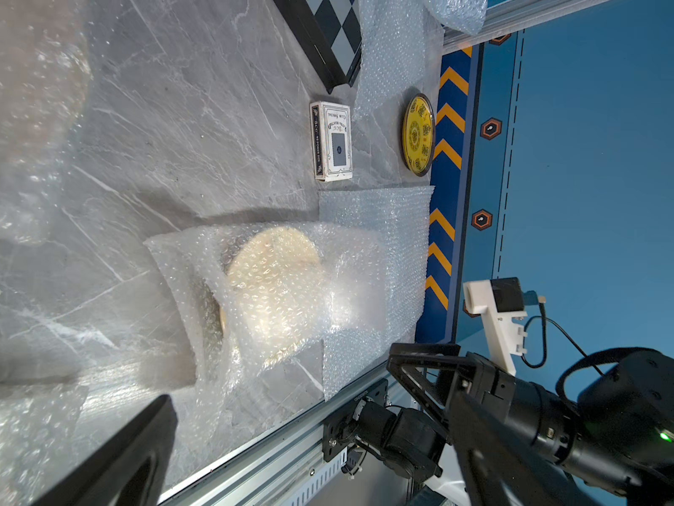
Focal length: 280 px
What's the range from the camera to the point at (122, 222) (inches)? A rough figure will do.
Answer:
~8 inches
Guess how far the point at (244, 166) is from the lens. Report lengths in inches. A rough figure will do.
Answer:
~11 inches
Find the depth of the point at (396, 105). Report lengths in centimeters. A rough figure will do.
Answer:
~53 centimeters
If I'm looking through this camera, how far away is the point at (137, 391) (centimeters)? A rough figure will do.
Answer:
~23 centimeters
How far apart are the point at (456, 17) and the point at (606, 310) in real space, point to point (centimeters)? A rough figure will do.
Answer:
~61 centimeters
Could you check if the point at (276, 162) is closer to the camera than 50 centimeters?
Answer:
Yep
